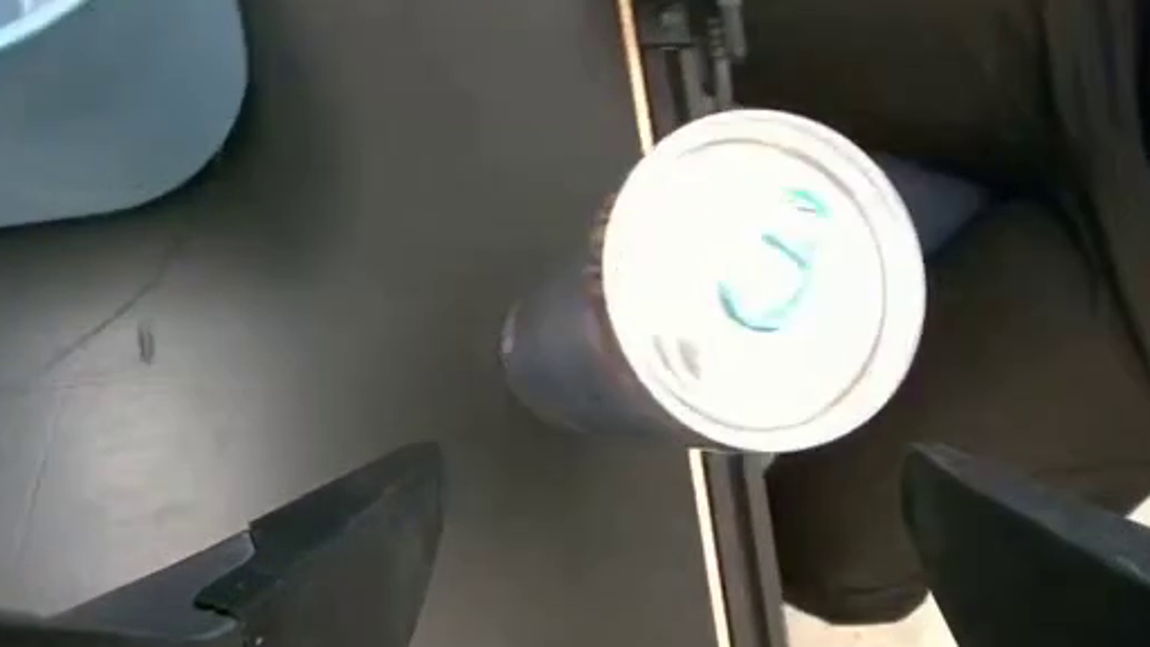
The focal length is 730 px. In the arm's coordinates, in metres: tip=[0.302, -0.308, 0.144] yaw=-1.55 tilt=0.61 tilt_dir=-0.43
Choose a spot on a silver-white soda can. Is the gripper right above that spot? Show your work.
Silver-white soda can: pixel (722, 335)
Where the gripper would land: (528, 485)
Offset right in the picture: about 0.001 m
Offset up in the picture: about 0.019 m
Picture right, in the arm's axes = (cos(yaw), sin(yaw)) = (cos(-1.55), sin(-1.55)) = (0.021, -1.000)
Picture up, in the arm's axes = (-sin(yaw), cos(yaw)) = (1.000, 0.021)
Move = offset right * picture right + offset up * picture up = 0.001 * (0.021, -1.000) + 0.019 * (1.000, 0.021) = (0.019, -0.001) m
New position = tip + move = (0.302, -0.308) + (0.019, -0.001) = (0.321, -0.309) m
Length of the move = sqrt(0.019^2 + (-0.001)^2) = 0.019 m
Lined up (within 0.02 m)? 0.019 < 0.02, so yes
